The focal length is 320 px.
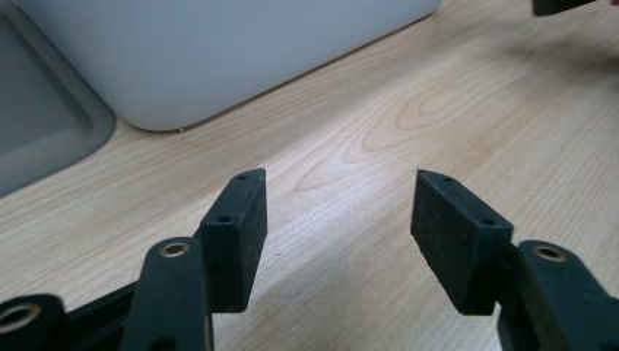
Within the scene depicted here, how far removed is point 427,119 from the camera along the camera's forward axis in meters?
0.191

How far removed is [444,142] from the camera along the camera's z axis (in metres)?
0.179

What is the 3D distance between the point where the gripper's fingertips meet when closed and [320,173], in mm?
44

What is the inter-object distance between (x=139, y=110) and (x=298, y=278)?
10.8 cm

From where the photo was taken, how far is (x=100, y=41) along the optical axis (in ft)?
0.408

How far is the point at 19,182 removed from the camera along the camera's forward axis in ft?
0.454

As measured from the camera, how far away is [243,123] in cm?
17.6

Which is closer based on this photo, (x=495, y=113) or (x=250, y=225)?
(x=250, y=225)

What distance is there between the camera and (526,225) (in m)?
0.146

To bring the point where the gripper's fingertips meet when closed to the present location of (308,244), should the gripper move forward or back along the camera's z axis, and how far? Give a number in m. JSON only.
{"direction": "forward", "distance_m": 0.018}

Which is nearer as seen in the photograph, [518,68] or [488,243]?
[488,243]

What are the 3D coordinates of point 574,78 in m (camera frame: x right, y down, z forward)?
(0.200, -0.074, 0.237)

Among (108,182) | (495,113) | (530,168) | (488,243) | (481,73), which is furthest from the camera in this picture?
(481,73)

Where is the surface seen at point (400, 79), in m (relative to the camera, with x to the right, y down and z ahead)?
(0.062, -0.066, 0.216)

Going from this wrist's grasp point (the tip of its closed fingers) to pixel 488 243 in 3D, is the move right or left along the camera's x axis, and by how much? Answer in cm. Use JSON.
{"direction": "right", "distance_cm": 2.8}

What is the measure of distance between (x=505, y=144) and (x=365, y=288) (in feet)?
0.413

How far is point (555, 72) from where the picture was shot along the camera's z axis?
240mm

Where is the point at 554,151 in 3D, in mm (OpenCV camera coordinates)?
(141, -14, 181)

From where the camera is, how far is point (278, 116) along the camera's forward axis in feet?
0.596

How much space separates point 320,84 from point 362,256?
12.0 cm

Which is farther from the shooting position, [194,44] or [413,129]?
[413,129]

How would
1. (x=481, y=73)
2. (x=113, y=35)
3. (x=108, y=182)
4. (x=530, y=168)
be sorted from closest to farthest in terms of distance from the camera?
(x=113, y=35) < (x=108, y=182) < (x=530, y=168) < (x=481, y=73)

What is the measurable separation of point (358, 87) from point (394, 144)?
5.4 centimetres

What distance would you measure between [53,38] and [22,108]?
4.6 centimetres

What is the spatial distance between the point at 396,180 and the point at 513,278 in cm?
9.5

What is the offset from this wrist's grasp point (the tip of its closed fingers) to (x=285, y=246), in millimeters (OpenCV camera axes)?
(-20, 21, 16)

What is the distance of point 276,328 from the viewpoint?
11.0cm
